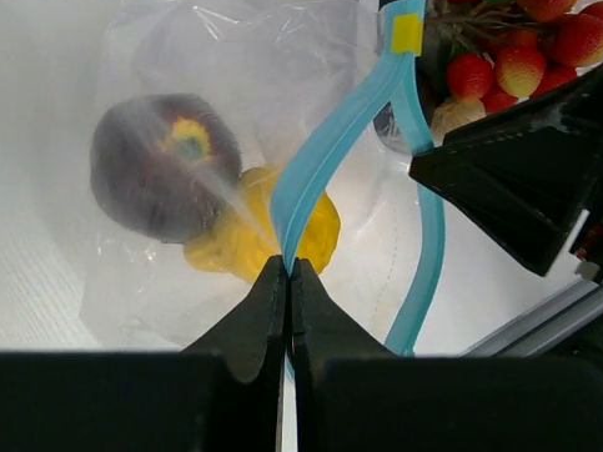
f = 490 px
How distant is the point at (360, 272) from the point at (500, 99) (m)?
Somewhere around 0.188 m.

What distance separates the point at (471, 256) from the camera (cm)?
It's roughly 47.5 cm from the lens.

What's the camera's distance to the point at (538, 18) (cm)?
It's 36.0 cm away.

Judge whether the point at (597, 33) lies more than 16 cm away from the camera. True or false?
true

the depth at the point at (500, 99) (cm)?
That's 39.6 cm.

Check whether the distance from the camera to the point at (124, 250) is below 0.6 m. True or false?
true

